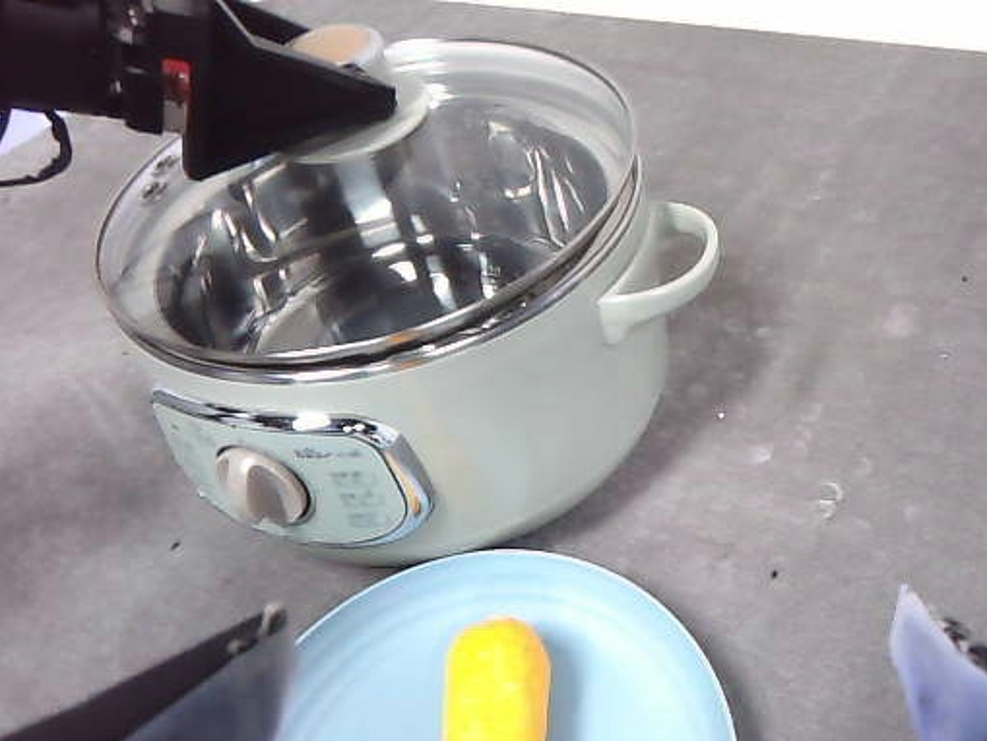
In camera coordinates, the plate at 656,699 has a depth of 36 centimetres.
To line the gripper up with the plate at 656,699, it needs to move 2 centimetres to the right.
For the arm to point straight at the plate at 656,699, its up/down shift in the gripper's own frame is 15 centimetres down.
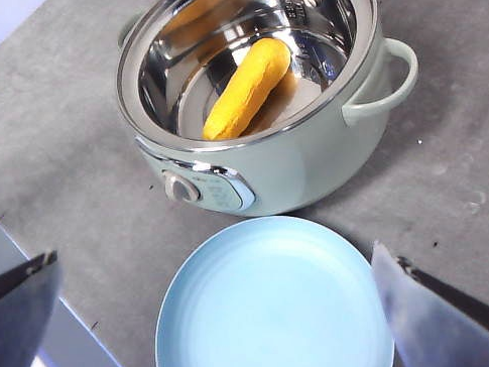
In camera coordinates, the plate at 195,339 has a depth of 41 centimetres.
To line the gripper up with the open steamer, it needs to move 6 centimetres to the right.
For the arm to point straight at the plate, its up/down shift in the gripper's own frame is 21 centimetres down.
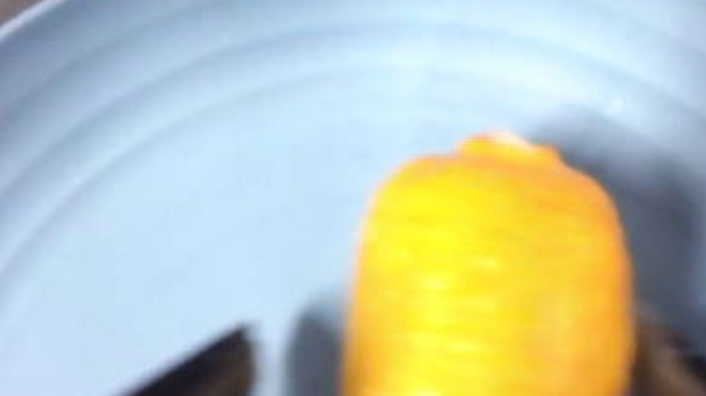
In camera coordinates, the corn has a depth of 10 centimetres.
